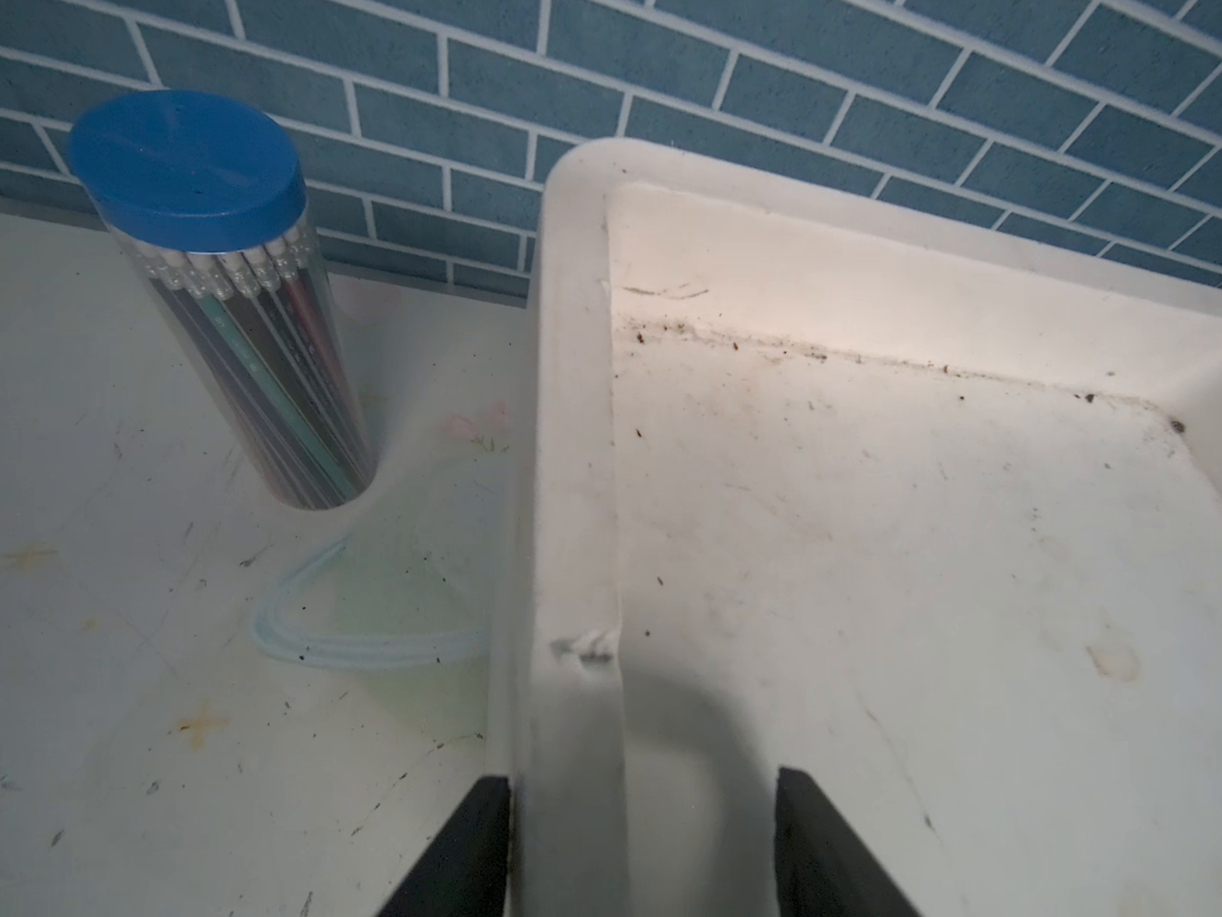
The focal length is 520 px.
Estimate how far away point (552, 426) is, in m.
0.10
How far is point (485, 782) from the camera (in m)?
0.09
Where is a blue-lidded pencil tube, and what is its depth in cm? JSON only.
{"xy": [183, 163], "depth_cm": 18.5}
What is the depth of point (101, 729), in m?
0.26
